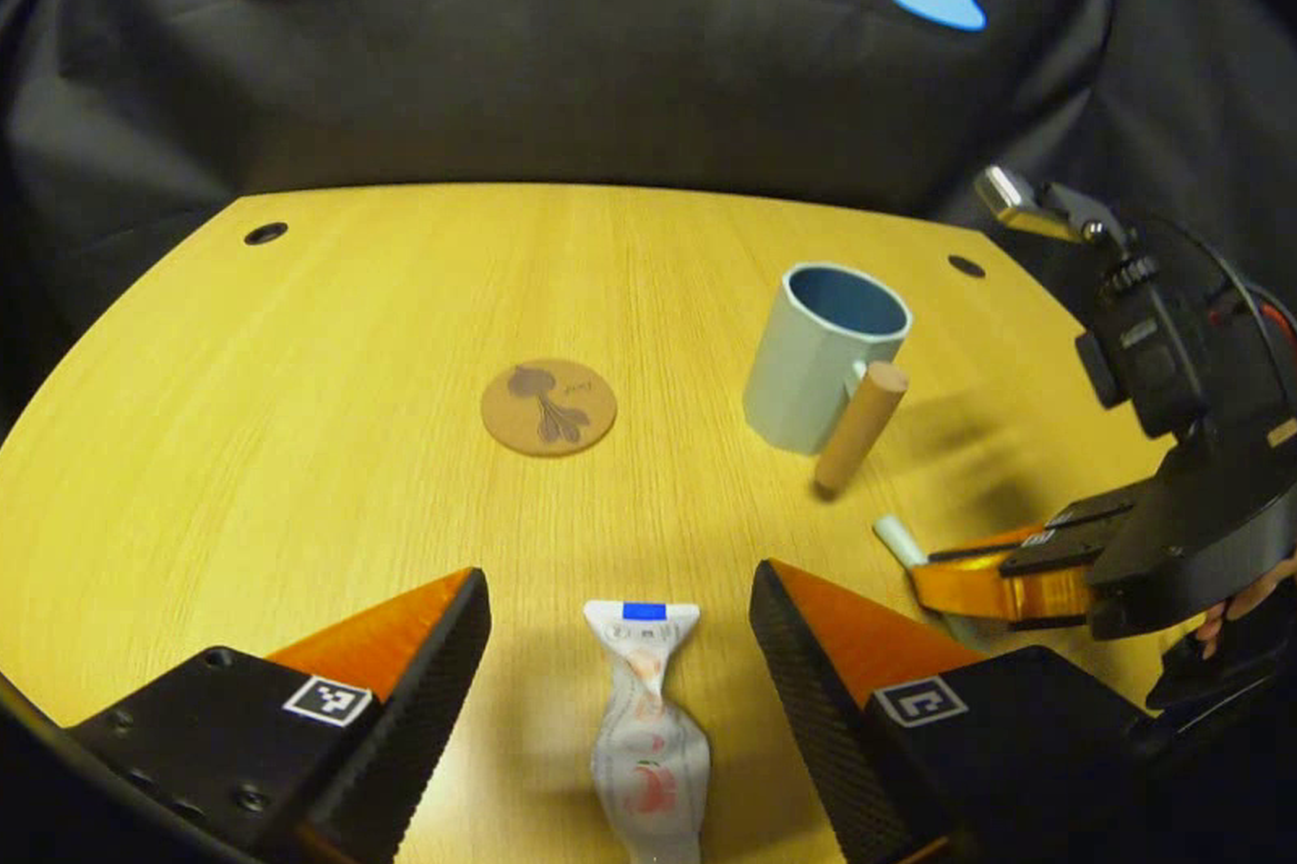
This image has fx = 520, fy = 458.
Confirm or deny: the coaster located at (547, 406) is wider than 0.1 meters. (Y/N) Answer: N.
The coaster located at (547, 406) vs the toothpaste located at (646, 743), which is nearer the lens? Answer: toothpaste
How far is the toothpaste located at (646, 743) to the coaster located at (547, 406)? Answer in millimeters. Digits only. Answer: 207
